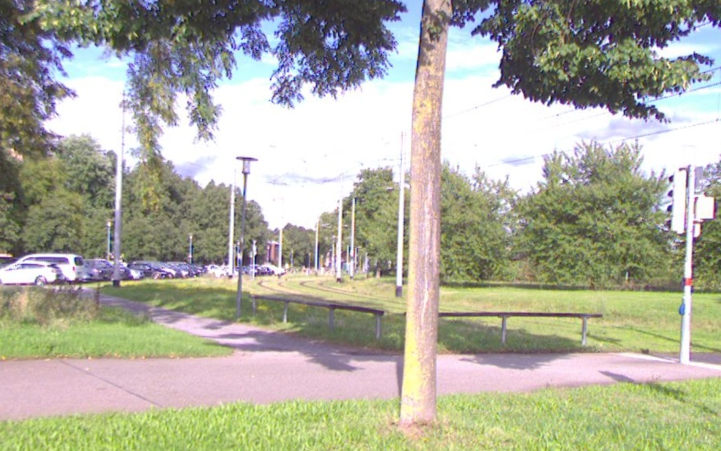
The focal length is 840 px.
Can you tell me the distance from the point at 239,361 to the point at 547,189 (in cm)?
4395

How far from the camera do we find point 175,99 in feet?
46.4

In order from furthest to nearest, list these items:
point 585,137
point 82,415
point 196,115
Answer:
point 585,137
point 196,115
point 82,415

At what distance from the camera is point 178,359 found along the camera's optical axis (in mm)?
11656

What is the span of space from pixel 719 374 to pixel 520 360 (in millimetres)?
3049

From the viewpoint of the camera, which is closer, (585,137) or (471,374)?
(471,374)

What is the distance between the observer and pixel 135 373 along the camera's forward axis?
10084mm

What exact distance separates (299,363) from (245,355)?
1177 mm

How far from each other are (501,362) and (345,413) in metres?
6.22

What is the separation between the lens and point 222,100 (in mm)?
12839

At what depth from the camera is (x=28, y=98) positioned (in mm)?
20050

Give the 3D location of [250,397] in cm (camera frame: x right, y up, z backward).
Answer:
(-119, -179, -894)

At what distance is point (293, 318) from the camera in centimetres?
2085

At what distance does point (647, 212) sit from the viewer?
178 ft

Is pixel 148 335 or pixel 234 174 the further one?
pixel 234 174

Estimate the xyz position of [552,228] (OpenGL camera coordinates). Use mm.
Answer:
(12045, -173, -53425)

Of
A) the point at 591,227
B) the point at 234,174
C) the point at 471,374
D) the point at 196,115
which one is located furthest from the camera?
the point at 234,174

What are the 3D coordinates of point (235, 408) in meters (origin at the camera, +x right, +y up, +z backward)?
(-1.14, -1.61, -7.58)

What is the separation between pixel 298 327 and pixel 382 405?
955 cm

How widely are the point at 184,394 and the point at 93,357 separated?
9.72 ft

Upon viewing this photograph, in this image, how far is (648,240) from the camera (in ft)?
167

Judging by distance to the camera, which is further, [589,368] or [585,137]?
[585,137]

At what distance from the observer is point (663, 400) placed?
31.9ft
